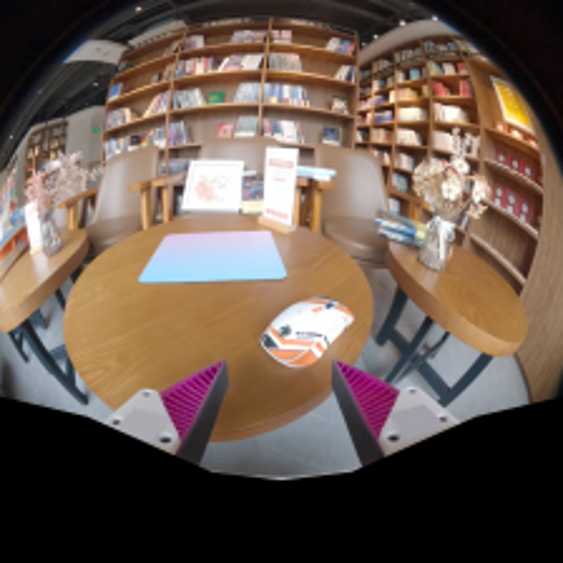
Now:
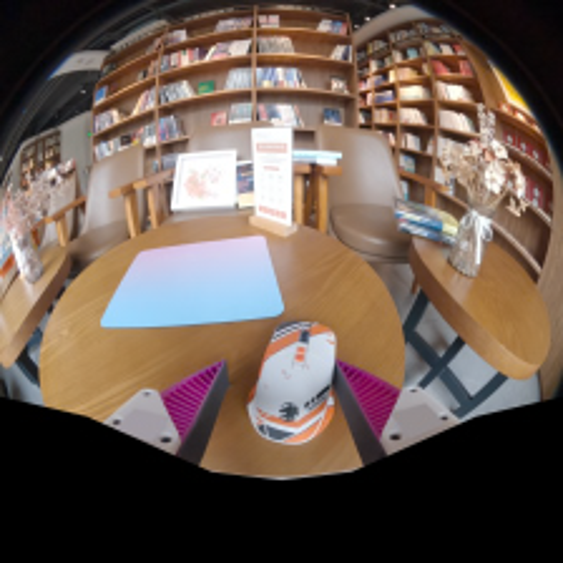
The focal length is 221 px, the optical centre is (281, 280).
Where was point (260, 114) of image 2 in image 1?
[264, 129]
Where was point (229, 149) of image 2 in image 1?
[238, 160]
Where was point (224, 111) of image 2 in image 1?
[231, 123]
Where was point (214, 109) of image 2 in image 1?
[222, 119]
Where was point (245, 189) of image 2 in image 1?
[249, 197]
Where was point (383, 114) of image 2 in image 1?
[380, 134]
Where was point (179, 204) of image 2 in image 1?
[189, 205]
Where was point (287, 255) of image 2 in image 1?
[288, 244]
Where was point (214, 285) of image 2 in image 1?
[234, 259]
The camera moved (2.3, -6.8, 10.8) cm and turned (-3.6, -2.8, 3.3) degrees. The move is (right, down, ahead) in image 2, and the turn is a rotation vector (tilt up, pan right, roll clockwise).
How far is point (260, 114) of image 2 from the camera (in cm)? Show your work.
Same point in image 1: (264, 129)
Lens distortion: too large to triangulate
Depth ≈ 139.3 cm
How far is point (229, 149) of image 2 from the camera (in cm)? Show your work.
Same point in image 1: (238, 160)
Lens distortion: too large to triangulate
Depth ≈ 89.4 cm
